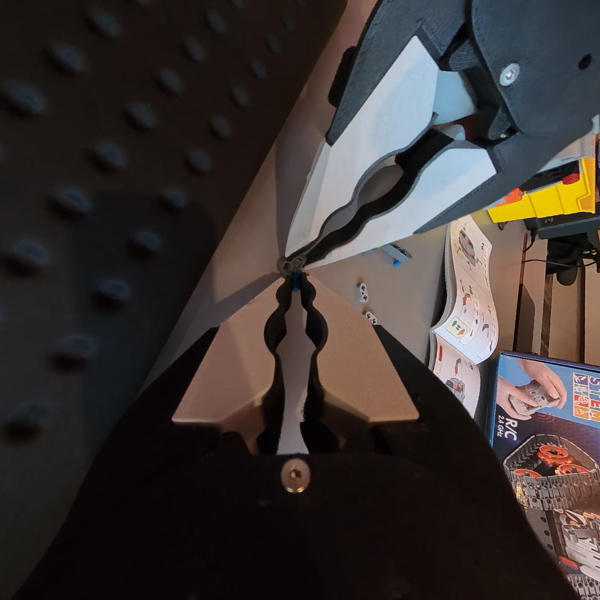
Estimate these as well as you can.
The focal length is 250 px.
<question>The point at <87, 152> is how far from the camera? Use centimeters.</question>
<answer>9 centimetres</answer>
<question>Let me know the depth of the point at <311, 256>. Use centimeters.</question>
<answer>15 centimetres</answer>
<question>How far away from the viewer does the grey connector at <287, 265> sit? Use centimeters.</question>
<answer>15 centimetres</answer>
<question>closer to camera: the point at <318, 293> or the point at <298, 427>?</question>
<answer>the point at <318, 293></answer>
